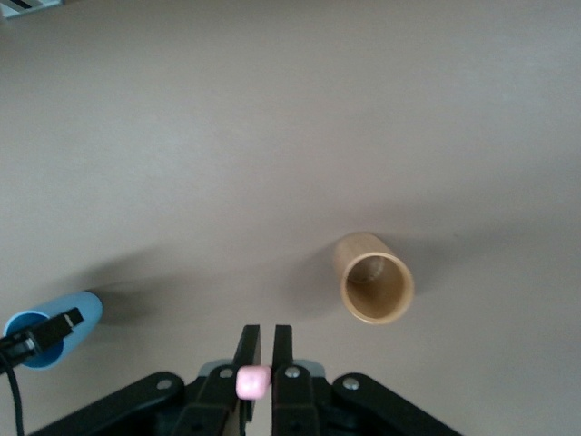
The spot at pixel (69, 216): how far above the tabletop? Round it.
It's 0 cm up.

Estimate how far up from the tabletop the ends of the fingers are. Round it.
The drop is 34 cm.

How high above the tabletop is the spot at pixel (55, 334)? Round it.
It's 14 cm up.

